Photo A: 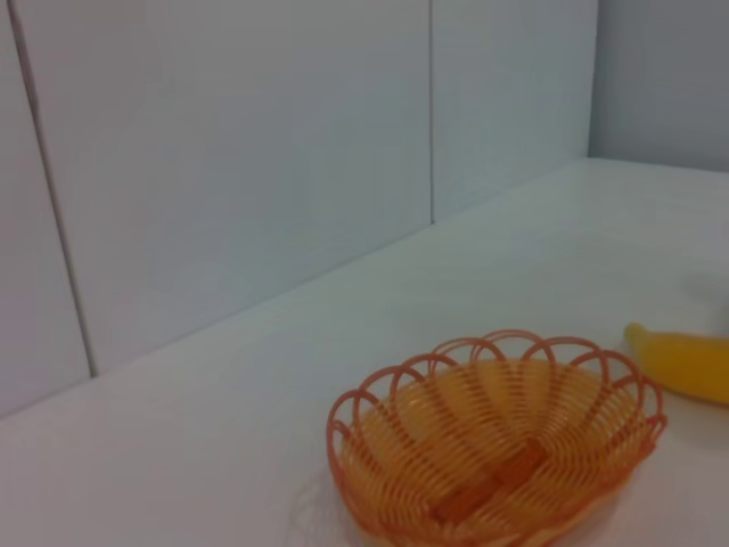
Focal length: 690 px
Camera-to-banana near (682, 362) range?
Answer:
41.7cm
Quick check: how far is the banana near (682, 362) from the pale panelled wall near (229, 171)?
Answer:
32.7cm
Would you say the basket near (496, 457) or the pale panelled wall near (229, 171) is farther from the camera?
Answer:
the pale panelled wall
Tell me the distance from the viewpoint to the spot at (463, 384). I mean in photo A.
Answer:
36.7cm
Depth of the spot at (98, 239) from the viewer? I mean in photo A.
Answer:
44.5cm
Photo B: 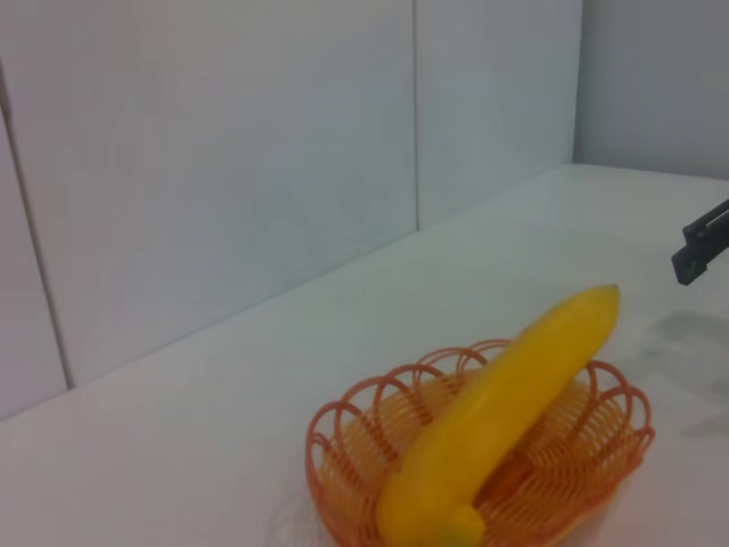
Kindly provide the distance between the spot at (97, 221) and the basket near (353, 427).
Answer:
22.4cm
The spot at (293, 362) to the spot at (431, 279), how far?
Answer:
17.3cm
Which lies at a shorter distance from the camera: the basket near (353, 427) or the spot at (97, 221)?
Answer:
the basket near (353, 427)
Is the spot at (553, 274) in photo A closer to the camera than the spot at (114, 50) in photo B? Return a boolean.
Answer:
false
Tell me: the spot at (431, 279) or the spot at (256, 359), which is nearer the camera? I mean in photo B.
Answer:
the spot at (256, 359)
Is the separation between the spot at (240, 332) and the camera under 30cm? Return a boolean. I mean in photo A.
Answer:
false
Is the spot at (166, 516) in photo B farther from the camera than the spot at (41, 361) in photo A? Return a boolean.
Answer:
false
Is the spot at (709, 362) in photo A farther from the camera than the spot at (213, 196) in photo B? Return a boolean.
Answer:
false
